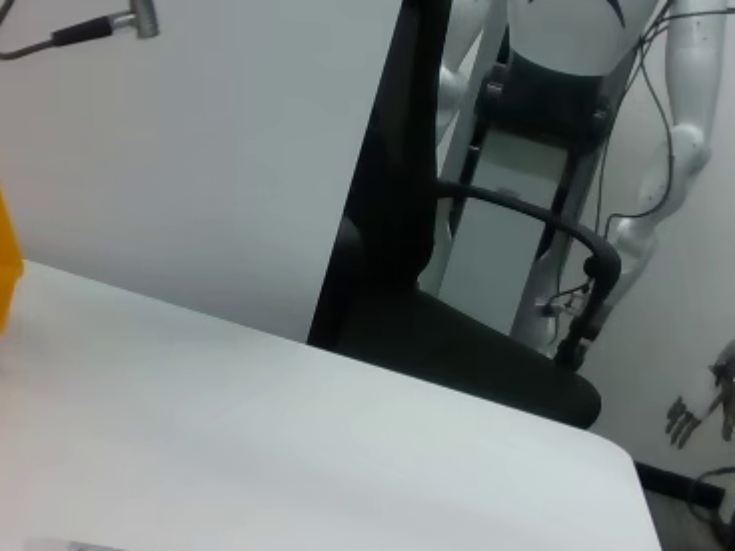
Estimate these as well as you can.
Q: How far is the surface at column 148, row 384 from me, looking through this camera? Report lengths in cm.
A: Approximately 69.7 centimetres.
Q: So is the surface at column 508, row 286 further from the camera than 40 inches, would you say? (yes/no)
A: yes
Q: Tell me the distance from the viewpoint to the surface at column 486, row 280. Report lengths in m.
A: Roughly 2.691 metres.
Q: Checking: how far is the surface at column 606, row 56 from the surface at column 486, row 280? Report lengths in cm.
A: About 56.0 centimetres.
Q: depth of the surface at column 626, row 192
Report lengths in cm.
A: Depth: 278.1 centimetres.
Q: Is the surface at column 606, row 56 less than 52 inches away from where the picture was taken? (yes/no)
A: no
